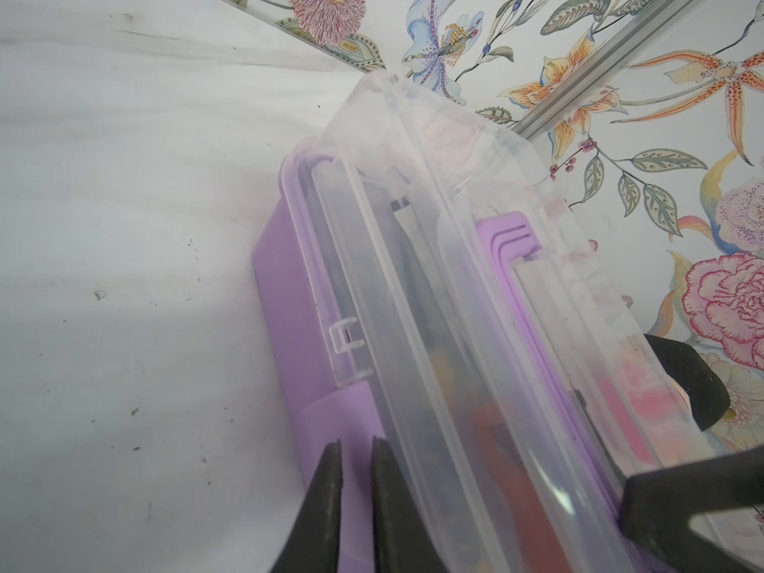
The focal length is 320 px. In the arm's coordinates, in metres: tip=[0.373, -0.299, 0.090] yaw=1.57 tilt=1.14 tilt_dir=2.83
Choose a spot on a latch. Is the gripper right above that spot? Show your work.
Latch: pixel (336, 410)
Going straight down, the gripper lands at: (257, 480)
Gap right in the image ≈ 0.002 m
Gap up in the image ≈ 0.017 m
Image right, in the arm's axes = (cos(yaw), sin(yaw)) = (cos(1.57), sin(1.57)) = (0.001, 1.000)
Image up, in the arm's axes = (-sin(yaw), cos(yaw)) = (-1.000, 0.001)
Move = gap right · image right + gap up · image up = 0.002 · (0.001, 1.000) + 0.017 · (-1.000, 0.001) = (-0.017, 0.002) m
New position = tip + move = (0.373, -0.299) + (-0.017, 0.002) = (0.356, -0.297) m
Length of the move = √((-0.017)² + 0.002²) = 0.017 m
Lined up (within 0.02 m)? 0.017 < 0.02, so yes
